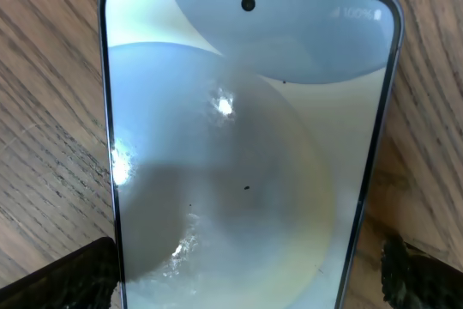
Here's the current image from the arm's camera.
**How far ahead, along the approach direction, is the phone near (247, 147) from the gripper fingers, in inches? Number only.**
0.4

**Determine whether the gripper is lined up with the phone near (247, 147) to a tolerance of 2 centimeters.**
no

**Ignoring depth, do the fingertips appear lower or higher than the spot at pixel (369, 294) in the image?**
higher

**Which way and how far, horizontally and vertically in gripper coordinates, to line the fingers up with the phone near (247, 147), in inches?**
0.1 left, 1.4 up

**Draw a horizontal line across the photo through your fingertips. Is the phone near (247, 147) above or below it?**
above

